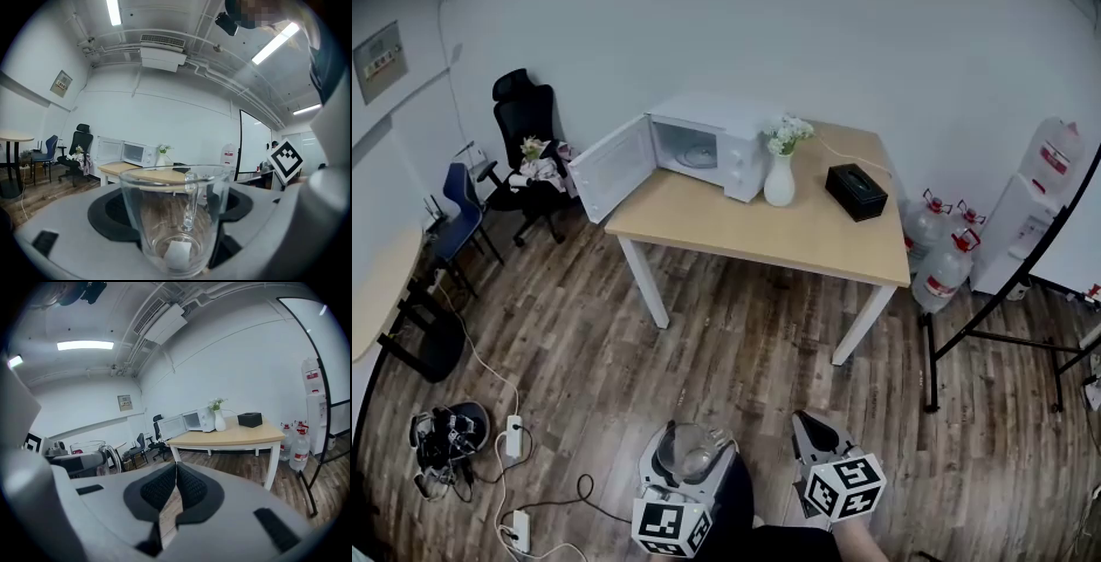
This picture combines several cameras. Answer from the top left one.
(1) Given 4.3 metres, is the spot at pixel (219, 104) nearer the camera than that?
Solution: Yes
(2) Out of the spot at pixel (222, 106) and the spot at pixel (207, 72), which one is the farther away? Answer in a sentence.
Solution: In terms of distance to the camera, between the spot at pixel (222, 106) and the spot at pixel (207, 72) the larger belongs to the spot at pixel (222, 106).
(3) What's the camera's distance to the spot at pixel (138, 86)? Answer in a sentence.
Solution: The spot at pixel (138, 86) sits 1.8 metres from the camera.
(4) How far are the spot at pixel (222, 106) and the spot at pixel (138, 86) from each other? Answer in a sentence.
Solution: Between the spot at pixel (222, 106) and the spot at pixel (138, 86), the distance is 2.3 metres.
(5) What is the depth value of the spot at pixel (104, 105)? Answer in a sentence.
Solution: Seen from the camera, the spot at pixel (104, 105) lies at a depth of 1.6 metres.
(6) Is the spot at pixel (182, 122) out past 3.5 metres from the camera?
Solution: No
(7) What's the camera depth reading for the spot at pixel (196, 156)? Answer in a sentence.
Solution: The spot at pixel (196, 156) has a depth from the camera of 1.8 metres.
